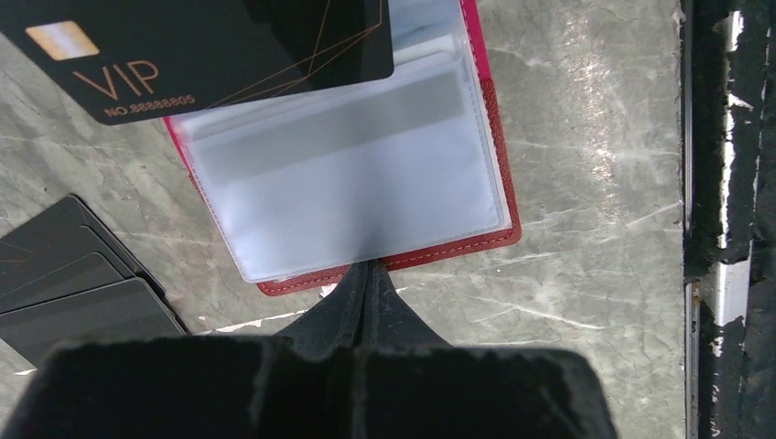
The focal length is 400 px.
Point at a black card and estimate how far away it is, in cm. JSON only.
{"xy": [210, 46], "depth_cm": 9.2}
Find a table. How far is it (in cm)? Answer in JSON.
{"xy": [586, 274], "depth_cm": 14.8}
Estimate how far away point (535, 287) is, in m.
0.152
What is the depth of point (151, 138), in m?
0.138
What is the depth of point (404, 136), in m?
0.118
